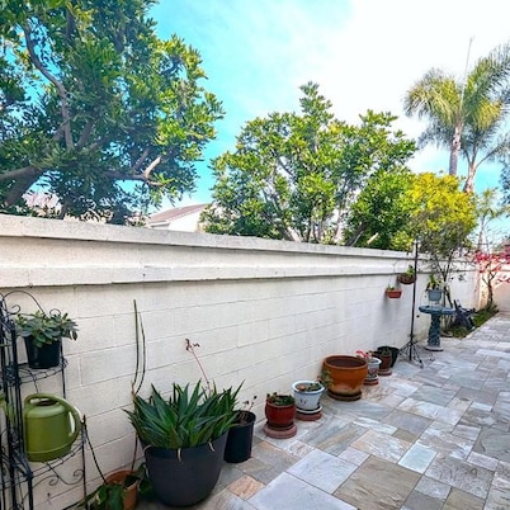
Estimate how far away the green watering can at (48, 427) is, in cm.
157.6
